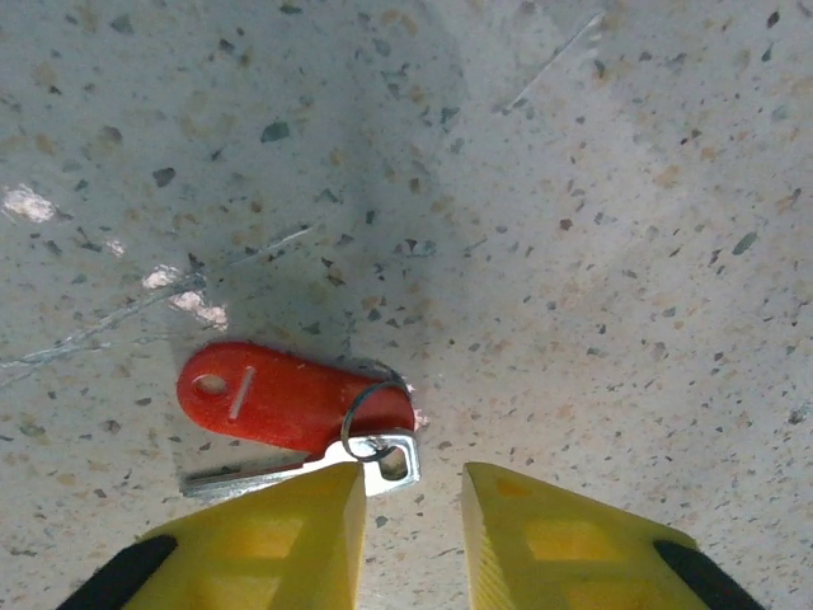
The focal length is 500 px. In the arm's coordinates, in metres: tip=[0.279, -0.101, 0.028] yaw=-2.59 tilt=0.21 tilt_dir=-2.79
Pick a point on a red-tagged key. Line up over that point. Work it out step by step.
Red-tagged key: at (244, 390)
Where the gripper would land: (399, 432)
Offset right in the picture ≈ -0.030 m
Offset up in the picture ≈ 0.015 m
Picture right, in the arm's axes = (cos(yaw), sin(yaw)) = (cos(-2.59), sin(-2.59)) = (-0.852, -0.524)
Picture up, in the arm's axes = (-sin(yaw), cos(yaw)) = (0.524, -0.852)
Move = offset right · picture right + offset up · picture up = -0.030 · (-0.852, -0.524) + 0.015 · (0.524, -0.852) = (0.033, 0.003) m
Goal = tip + move = (0.279, -0.101) + (0.033, 0.003) = (0.312, -0.098) m
Length of the move = √(0.033² + 0.003²) = 0.033 m
Lined up before the move (within 0.02 m)? 0.033 ≥ 0.02, so no
